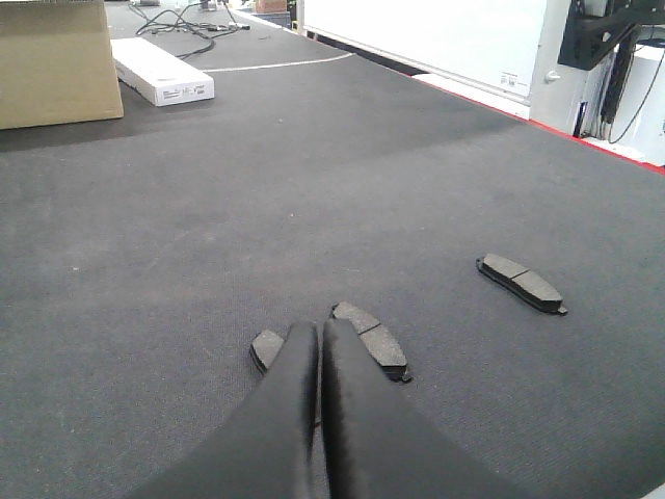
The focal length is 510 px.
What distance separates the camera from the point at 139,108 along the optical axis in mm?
1133

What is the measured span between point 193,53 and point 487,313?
4.616 ft

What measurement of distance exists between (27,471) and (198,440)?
0.12 metres

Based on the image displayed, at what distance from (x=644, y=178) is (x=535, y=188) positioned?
19.6 cm

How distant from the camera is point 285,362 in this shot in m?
0.11

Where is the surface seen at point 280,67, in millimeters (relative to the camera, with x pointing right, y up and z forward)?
(-118, 469, 1496)

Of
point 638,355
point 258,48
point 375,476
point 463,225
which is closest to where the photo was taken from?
point 375,476

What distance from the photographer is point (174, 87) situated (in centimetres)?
115.2

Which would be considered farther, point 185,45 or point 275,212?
point 185,45

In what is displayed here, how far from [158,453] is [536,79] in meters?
1.03

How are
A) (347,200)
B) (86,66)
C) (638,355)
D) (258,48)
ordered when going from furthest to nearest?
(258,48)
(86,66)
(347,200)
(638,355)

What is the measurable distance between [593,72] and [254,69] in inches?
34.42

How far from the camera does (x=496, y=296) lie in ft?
1.85

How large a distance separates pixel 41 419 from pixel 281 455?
1.403 ft

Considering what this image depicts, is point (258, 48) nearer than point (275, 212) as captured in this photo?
No

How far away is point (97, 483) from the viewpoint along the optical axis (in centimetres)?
37.2

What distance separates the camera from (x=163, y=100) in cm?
114.3

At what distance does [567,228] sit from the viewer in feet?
2.29

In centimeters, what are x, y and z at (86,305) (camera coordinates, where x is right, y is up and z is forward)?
(-24.6, -8.1, 54.3)

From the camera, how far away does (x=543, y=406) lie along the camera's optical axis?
438 mm

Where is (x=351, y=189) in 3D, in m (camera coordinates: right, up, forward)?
(0.048, 0.059, 0.794)

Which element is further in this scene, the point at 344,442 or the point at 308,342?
the point at 308,342

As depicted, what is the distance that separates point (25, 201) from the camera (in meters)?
0.75
